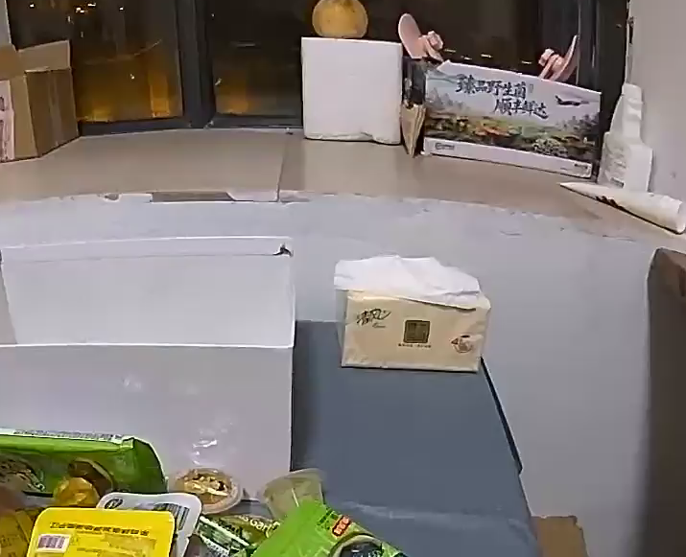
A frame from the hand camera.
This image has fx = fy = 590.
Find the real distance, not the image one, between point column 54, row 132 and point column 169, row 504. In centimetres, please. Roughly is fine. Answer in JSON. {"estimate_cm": 88}
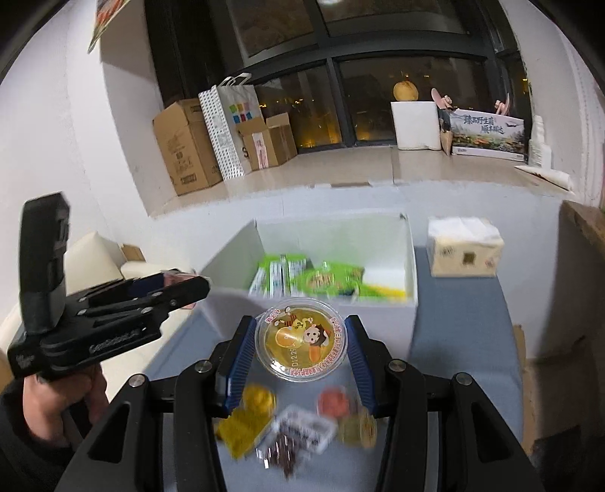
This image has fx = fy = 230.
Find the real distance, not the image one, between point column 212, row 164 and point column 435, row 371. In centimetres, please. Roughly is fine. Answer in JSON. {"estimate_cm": 95}
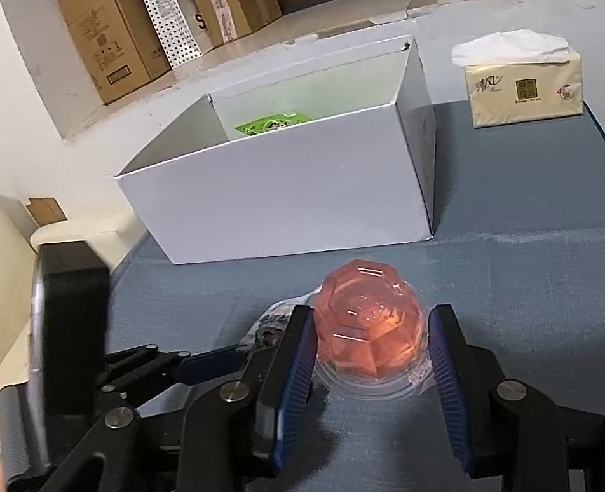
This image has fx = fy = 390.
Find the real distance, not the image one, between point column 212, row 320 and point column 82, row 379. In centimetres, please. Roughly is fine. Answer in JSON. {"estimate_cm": 21}
